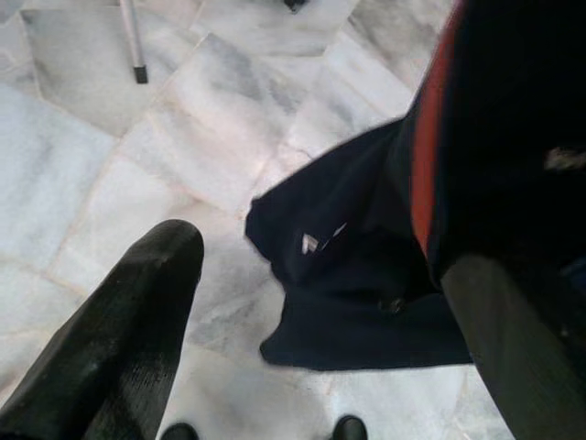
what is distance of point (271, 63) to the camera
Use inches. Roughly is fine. The scene depth at point (271, 63) is 32 in.
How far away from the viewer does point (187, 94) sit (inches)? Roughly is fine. The scene depth at point (187, 94) is 29 in.
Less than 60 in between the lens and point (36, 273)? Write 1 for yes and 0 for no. 1
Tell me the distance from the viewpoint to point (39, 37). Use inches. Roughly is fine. The z-distance from the camera to point (39, 37) is 27 in.
